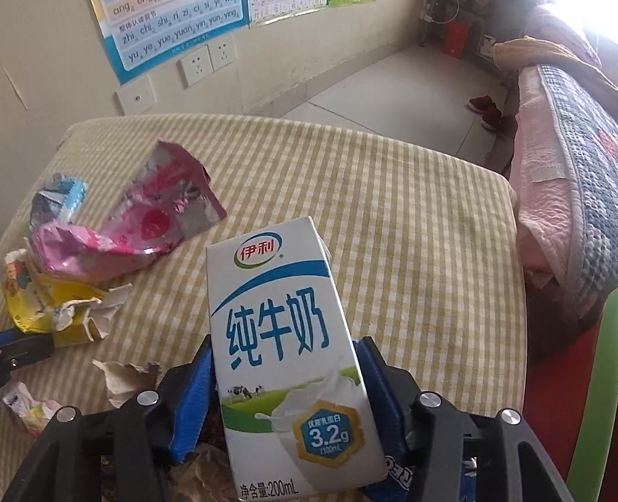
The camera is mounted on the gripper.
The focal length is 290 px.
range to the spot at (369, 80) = 1.193 meters
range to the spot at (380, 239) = 0.210 meters
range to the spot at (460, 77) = 1.359 meters
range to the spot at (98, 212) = 0.217 meters
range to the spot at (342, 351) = 0.096 meters
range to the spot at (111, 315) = 0.169 meters
